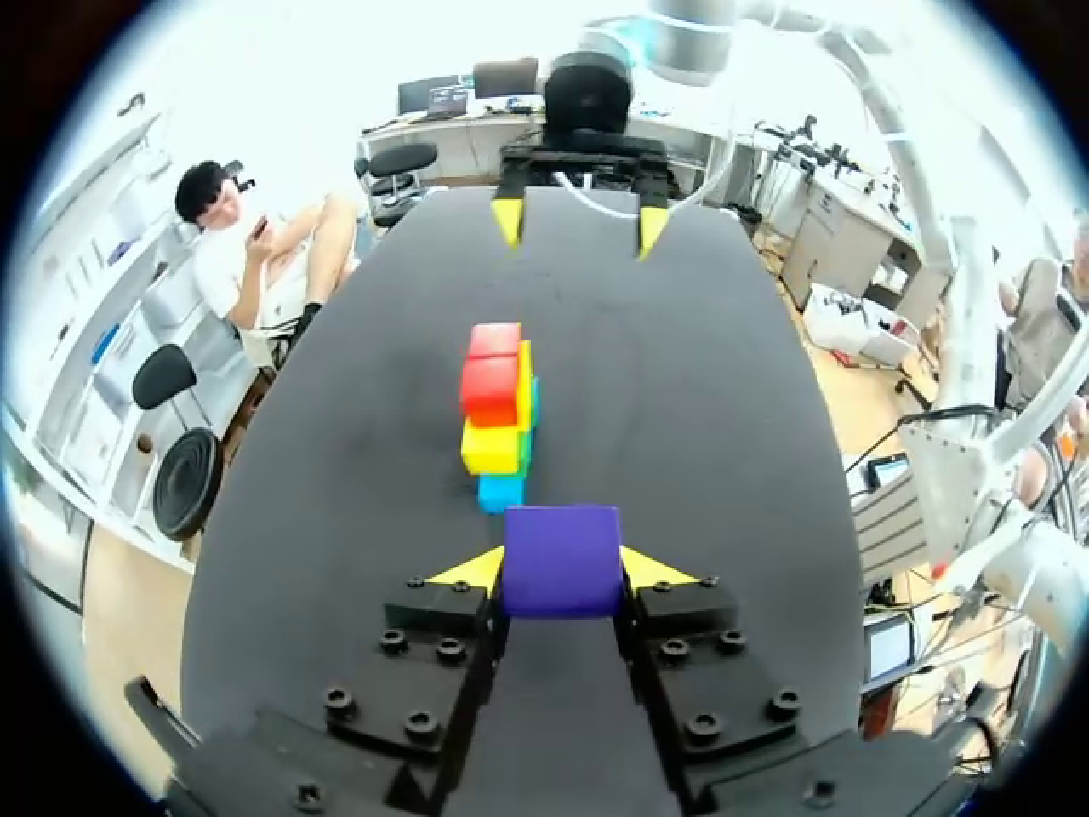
The camera is separated from the purple cube at 562,552 by 9.1 cm.
The actual distance between the red cube at 489,378 and the yellow cube at 489,450 is close to 4.2 cm.
The red cube at 489,378 has a width of 3.1 cm.
